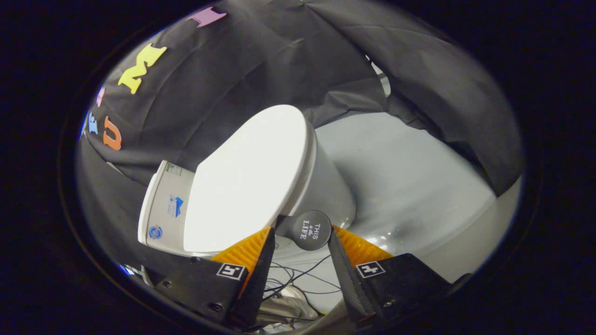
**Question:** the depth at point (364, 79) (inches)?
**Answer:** approx. 27.4 in

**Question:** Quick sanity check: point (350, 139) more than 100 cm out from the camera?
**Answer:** no

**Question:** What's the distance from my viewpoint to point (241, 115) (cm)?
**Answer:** approx. 85.5 cm

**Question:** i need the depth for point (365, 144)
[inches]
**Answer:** approx. 26.5 in

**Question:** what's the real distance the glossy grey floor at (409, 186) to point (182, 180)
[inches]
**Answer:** approx. 34.3 in

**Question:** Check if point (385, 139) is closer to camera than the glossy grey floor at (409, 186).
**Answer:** no

